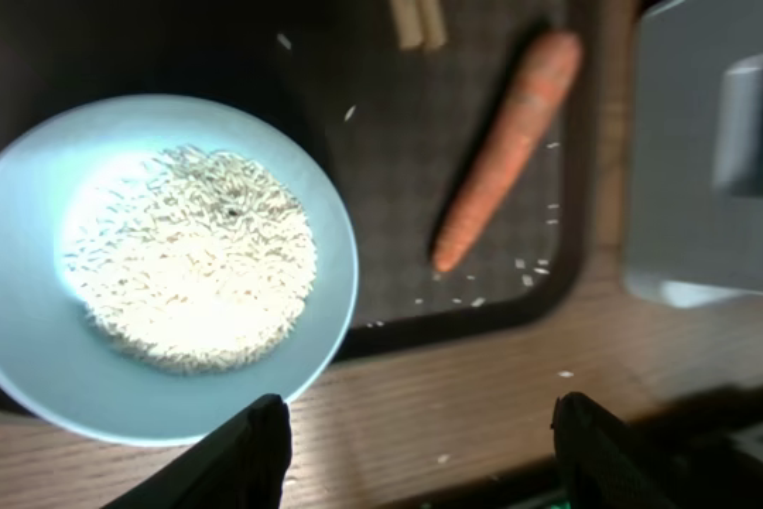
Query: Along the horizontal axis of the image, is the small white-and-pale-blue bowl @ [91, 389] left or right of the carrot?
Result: left
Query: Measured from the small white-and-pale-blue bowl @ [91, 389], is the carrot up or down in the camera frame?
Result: up
